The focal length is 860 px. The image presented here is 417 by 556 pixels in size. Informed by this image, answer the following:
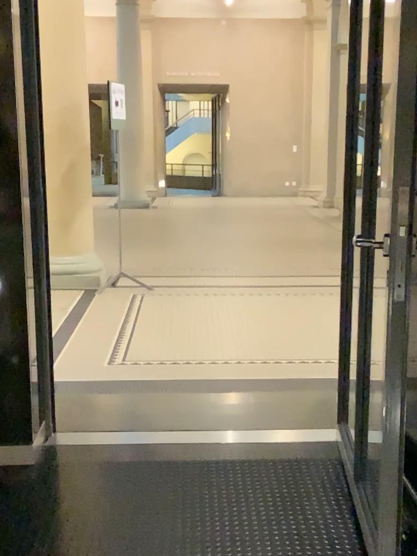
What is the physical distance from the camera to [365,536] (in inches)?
109

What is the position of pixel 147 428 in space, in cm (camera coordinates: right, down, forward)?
(-29, 72, 406)

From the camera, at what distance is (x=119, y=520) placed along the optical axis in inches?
123

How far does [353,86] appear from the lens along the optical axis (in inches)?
117

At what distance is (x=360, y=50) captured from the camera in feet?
9.62

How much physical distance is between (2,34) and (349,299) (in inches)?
65.1

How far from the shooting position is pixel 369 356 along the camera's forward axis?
3099 millimetres

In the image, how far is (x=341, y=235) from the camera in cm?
309

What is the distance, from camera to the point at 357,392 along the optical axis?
3170 millimetres

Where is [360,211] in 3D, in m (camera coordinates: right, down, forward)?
(0.54, -0.24, 3.02)

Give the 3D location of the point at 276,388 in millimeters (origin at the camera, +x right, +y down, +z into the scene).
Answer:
(368, 596, 4592)

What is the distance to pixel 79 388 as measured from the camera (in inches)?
182

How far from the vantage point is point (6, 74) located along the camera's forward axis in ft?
10.9
